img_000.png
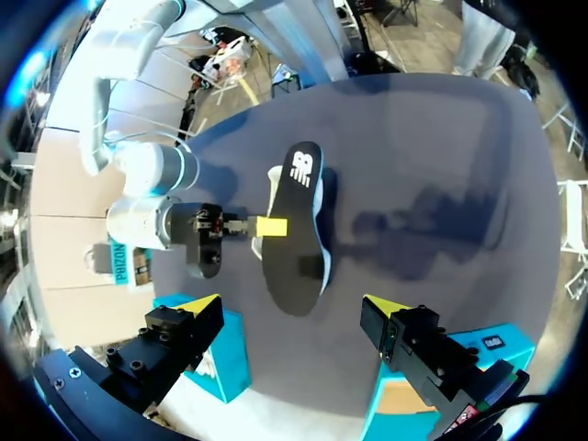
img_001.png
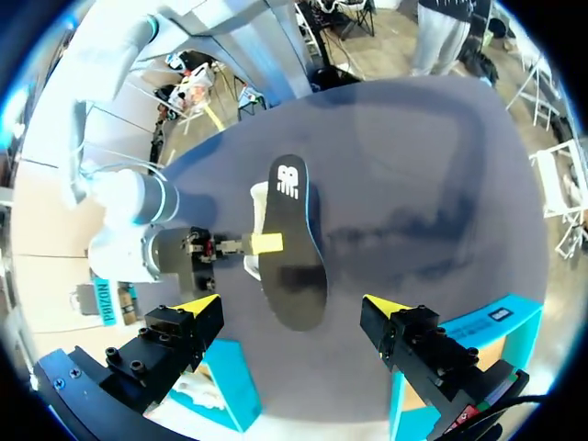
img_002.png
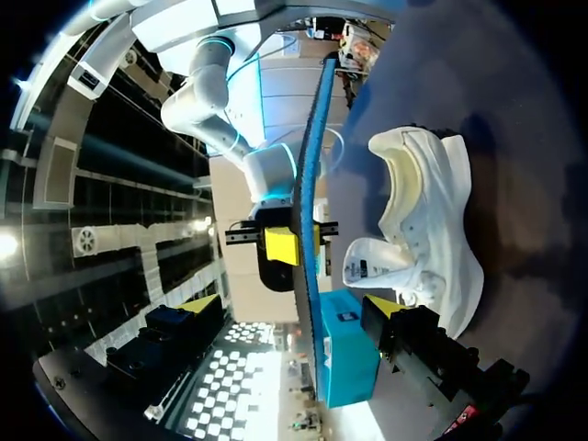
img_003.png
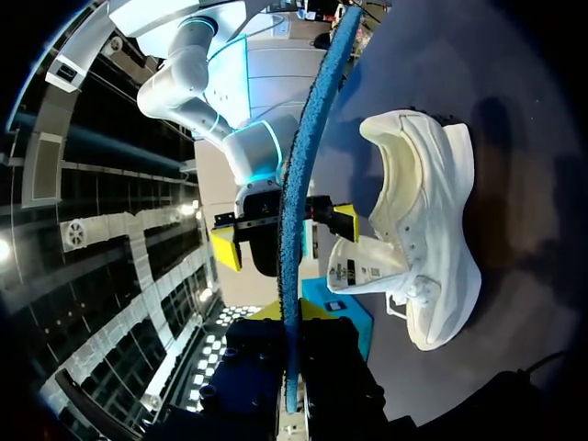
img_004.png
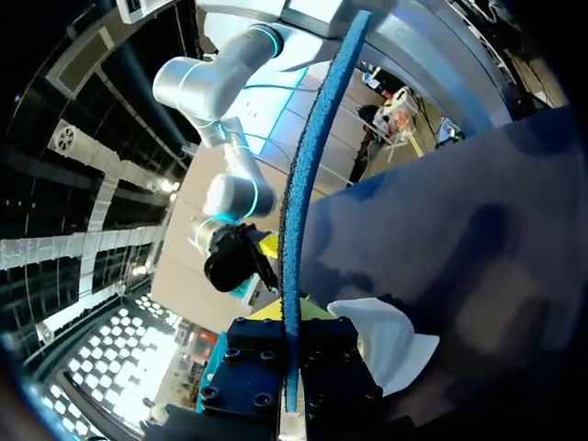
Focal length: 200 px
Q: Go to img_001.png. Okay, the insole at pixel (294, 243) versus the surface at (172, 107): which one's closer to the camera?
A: insole at pixel (294, 243)
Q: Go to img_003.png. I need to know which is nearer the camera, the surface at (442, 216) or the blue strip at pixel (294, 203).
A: blue strip at pixel (294, 203)
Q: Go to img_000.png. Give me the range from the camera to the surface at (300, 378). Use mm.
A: 432
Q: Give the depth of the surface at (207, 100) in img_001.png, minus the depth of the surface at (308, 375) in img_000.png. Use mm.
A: 1255
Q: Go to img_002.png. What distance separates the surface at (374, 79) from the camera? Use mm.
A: 342
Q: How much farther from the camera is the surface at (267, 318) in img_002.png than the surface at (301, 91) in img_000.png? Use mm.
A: 2118
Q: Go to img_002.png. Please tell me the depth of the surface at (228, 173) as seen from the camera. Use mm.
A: 2170
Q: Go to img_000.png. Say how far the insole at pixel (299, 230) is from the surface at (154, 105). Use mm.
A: 2527
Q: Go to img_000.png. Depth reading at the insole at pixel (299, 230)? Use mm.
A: 256
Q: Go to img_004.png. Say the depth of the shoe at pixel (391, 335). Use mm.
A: 134
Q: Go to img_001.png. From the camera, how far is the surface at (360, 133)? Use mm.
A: 402
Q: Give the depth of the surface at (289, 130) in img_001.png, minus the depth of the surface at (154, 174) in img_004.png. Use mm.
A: -4126
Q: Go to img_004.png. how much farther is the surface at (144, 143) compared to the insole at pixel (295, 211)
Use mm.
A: 3583
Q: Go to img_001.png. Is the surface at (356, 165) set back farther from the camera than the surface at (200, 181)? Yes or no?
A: No
